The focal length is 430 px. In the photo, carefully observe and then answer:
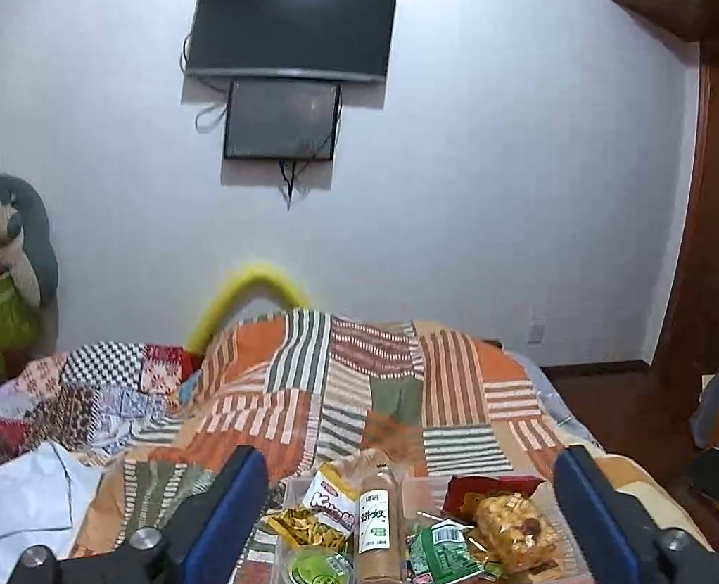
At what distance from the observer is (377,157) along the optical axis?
63.43 inches

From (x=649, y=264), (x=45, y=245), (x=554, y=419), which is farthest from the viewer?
(x=649, y=264)

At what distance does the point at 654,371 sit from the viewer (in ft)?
6.701

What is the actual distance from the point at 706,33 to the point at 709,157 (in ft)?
2.401

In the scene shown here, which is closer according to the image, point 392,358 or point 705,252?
point 392,358

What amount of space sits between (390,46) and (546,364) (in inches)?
65.83

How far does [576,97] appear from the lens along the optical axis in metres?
1.666

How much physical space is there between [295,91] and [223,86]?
28.6cm

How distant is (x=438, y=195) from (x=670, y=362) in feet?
5.266

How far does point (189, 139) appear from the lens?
1.462 m

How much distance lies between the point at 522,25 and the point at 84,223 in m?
1.966

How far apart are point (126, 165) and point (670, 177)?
2.612 metres

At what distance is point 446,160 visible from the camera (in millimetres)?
1659

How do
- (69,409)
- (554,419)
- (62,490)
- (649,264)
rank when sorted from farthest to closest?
1. (649,264)
2. (69,409)
3. (554,419)
4. (62,490)

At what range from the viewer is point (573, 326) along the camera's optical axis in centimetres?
201.9

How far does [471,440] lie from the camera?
0.681 meters

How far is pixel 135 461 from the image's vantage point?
0.432 metres

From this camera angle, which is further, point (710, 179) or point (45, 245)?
point (710, 179)

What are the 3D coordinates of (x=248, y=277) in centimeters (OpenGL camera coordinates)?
(-42.5, 6.0, -162.3)

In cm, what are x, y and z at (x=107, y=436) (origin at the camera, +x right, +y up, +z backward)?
(-59.2, -31.0, -83.3)

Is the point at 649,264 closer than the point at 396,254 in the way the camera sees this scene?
No

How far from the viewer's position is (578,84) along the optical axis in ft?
5.407

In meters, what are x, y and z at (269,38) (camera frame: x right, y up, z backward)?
(-0.345, 0.915, -1.346)
